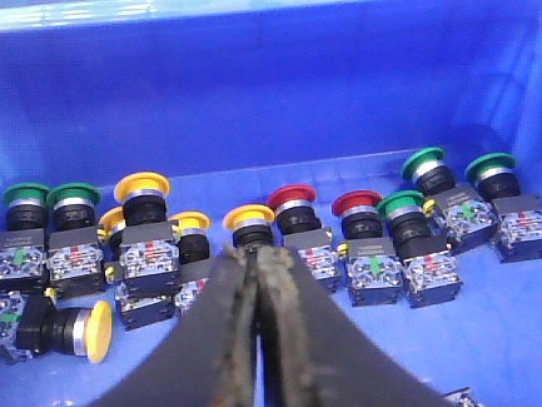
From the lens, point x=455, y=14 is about 41.5 centimeters away.
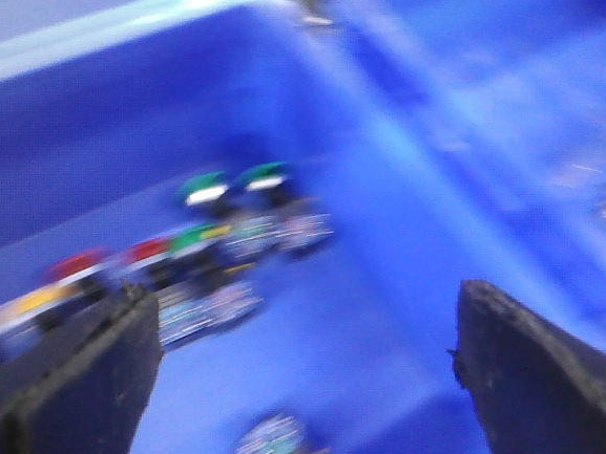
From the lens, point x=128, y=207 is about 41.9 centimeters away.
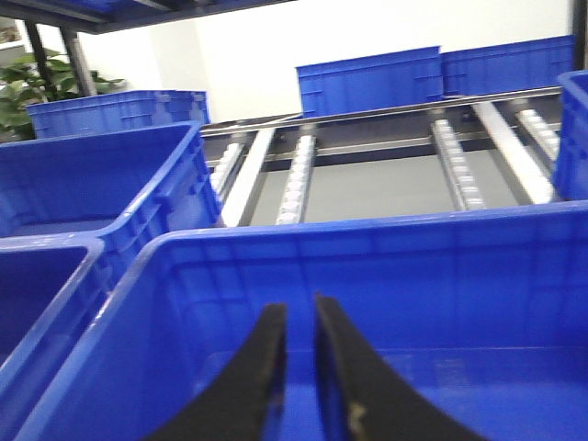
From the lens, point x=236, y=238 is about 42.6 centimeters away.
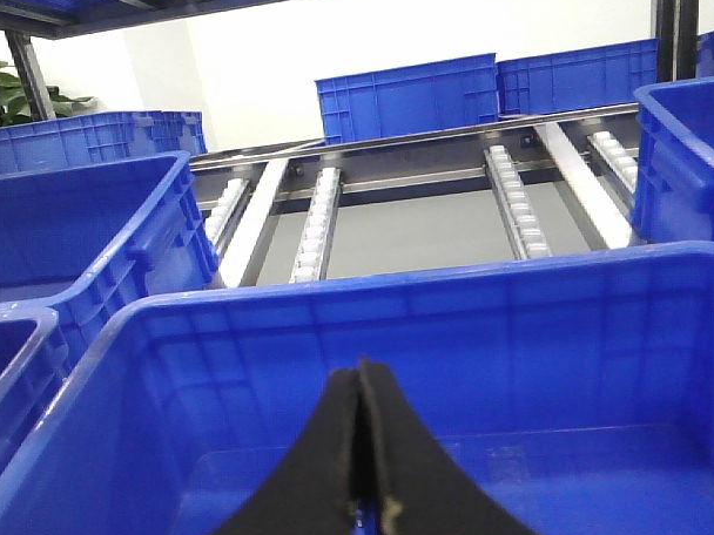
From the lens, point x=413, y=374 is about 44.9 centimeters away.
